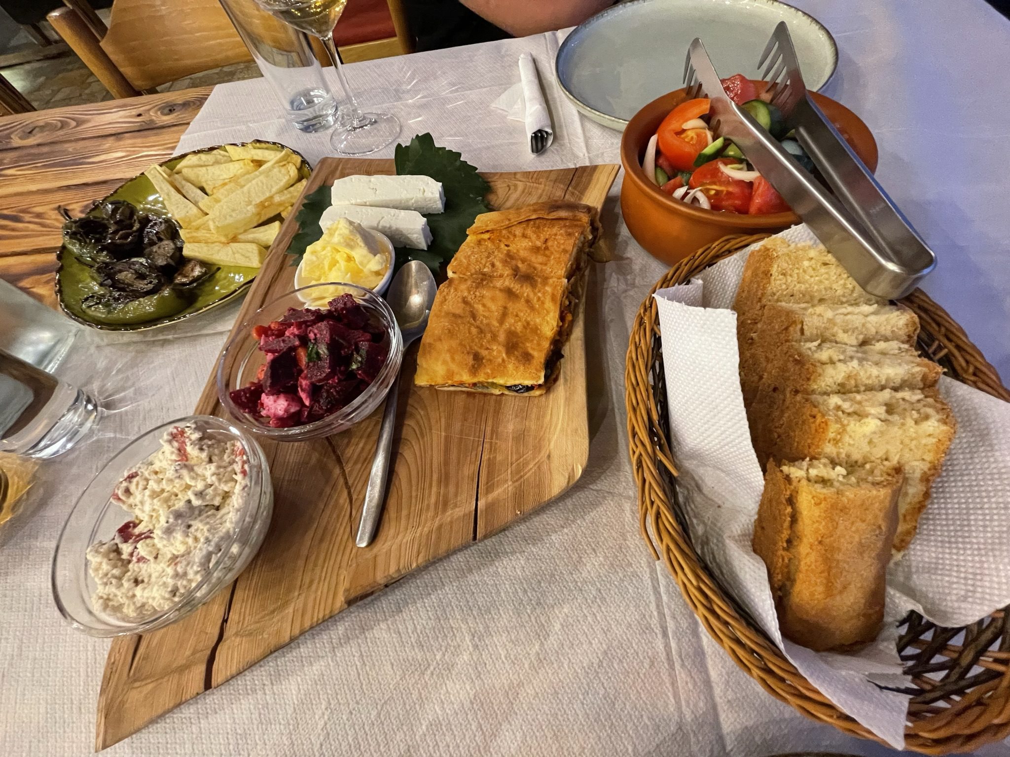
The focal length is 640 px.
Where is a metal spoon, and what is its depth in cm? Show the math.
Position in the image: (411, 327)
Edge pixels: (365, 545), (417, 260)
Size in the image = √((417 − 365)² + (545 − 260)²) = 290 px
True size ≈ 18.5 cm
Distance = focal length × true size / size in the image = 640 × 18.5 / 290 = 40.8 cm
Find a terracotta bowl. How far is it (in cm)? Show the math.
Position in the image: (694, 220)
Edge pixels: (621, 210), (874, 139)
Size in the image = √((874 − 621)² + (210 − 139)²) = 263 px
True size ≈ 15.4 cm
Distance = focal length × true size / size in the image = 640 × 15.4 / 263 = 37.5 cm
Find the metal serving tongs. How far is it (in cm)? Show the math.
Position in the image: (847, 176)
Edge pixels: (696, 38), (914, 287)
Size in the image = √((914 − 696)² + (287 − 38)²) = 331 px
True size ≈ 16.3 cm
Distance = focal length × true size / size in the image = 640 × 16.3 / 331 = 31.5 cm
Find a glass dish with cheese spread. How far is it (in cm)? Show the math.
Position in the image: (162, 527)
Edge pixels: (68, 620), (254, 440)
Size in the image = √((254 − 68)² + (620 − 440)²) = 259 px
True size ≈ 12.3 cm
Distance = focal length × true size / size in the image = 640 × 12.3 / 259 = 30.4 cm
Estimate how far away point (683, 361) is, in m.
0.31
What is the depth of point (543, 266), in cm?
39.1
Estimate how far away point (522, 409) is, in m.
0.36
